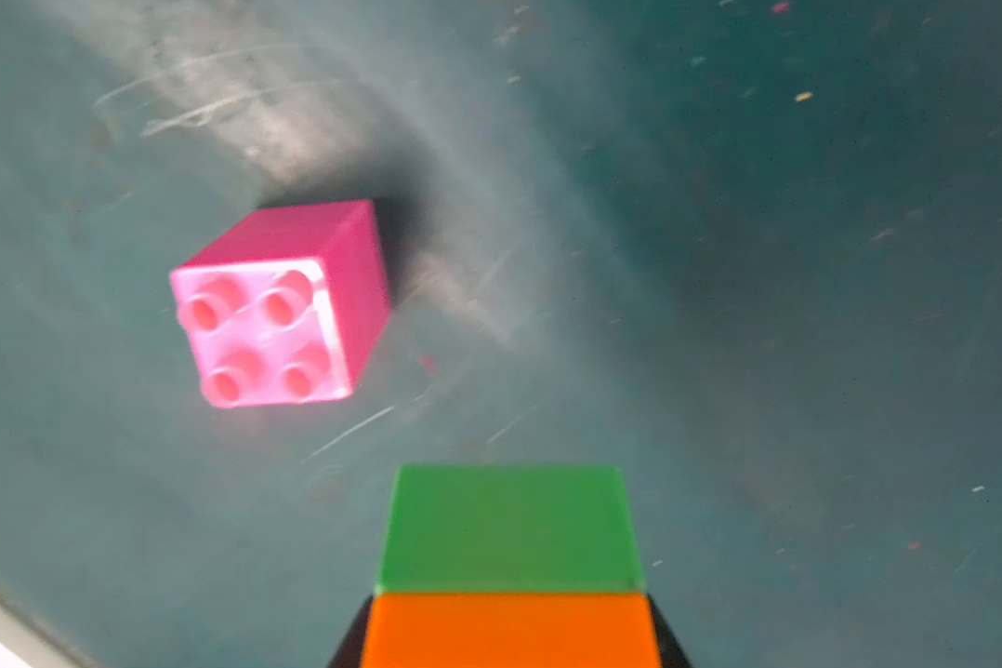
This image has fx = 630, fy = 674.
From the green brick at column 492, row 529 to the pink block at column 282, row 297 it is 0.07 m.
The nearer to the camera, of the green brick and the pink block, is the green brick.
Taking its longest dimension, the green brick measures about 0.03 m.
